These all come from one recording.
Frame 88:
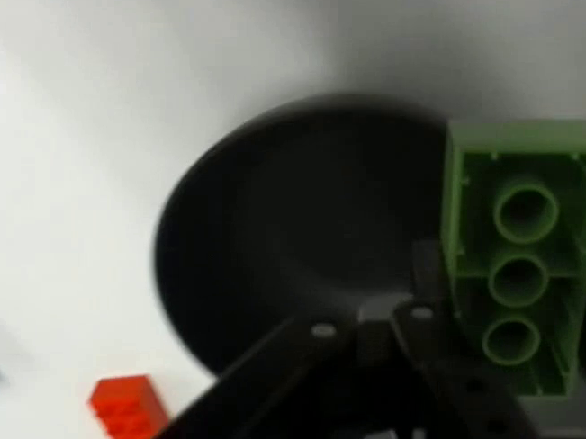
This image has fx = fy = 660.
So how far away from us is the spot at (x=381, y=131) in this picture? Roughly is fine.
It's 28 cm away.
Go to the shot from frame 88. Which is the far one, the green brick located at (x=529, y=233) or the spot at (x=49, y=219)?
It would be the spot at (x=49, y=219).
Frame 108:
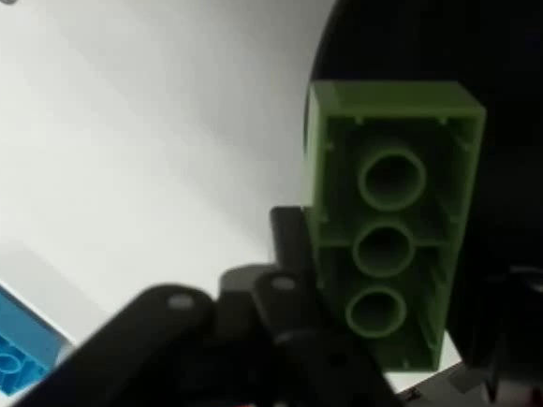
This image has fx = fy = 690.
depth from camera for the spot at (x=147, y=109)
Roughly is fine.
Looks like 27 cm.
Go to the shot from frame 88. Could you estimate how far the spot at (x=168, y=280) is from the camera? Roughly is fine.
That's 30 cm.
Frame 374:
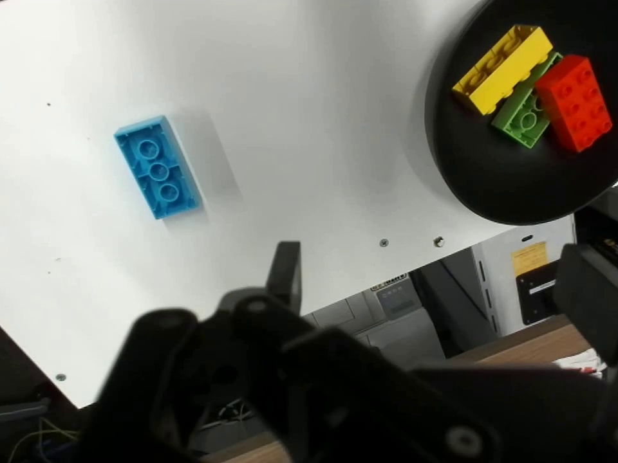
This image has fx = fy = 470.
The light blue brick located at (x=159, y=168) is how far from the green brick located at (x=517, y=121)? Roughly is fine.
Looks like 26 cm.
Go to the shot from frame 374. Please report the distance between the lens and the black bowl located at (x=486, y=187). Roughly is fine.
I'd estimate 36 cm.
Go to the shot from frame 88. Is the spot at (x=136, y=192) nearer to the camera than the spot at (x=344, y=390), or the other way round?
That would be the spot at (x=344, y=390).
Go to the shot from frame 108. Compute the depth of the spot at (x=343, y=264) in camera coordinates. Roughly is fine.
Its depth is about 15 cm.
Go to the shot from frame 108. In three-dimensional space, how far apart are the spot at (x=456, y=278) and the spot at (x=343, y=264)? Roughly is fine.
Around 3 cm.
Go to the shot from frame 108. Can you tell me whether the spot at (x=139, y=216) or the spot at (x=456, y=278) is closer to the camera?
The spot at (x=456, y=278).
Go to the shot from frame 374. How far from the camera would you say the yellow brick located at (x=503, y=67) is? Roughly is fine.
That's 32 cm.
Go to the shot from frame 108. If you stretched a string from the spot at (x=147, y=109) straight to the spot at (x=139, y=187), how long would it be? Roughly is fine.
The distance is about 4 cm.
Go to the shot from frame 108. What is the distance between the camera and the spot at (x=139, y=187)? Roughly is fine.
I'd say 29 cm.
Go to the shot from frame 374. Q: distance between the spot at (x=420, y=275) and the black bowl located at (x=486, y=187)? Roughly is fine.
Just about 82 cm.
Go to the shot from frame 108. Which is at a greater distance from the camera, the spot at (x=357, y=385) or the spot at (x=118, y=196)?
I think the spot at (x=118, y=196).
